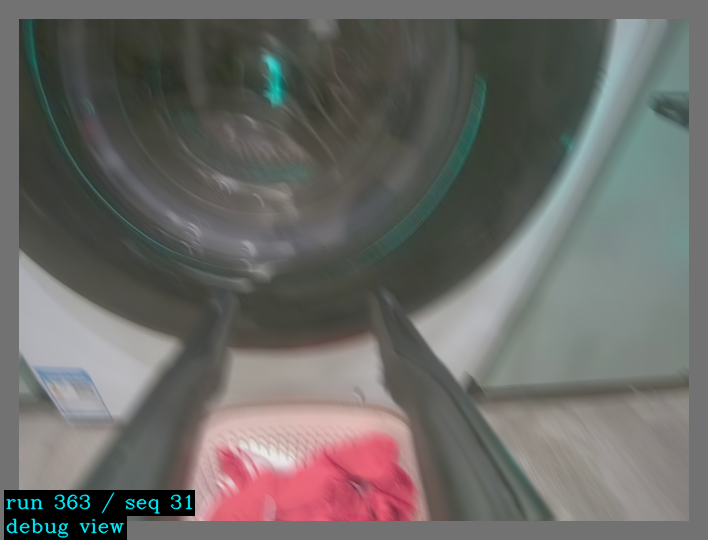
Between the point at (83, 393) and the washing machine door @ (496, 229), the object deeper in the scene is the point at (83, 393).
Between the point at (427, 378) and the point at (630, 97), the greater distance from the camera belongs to the point at (630, 97).
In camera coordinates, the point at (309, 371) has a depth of 47.4 centimeters.
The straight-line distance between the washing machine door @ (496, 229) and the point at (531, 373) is 35.3 centimeters.
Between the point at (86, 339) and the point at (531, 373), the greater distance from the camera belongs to the point at (531, 373).
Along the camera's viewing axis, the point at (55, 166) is 25.0 centimeters out.
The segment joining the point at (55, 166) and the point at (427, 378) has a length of 33.0 centimeters.
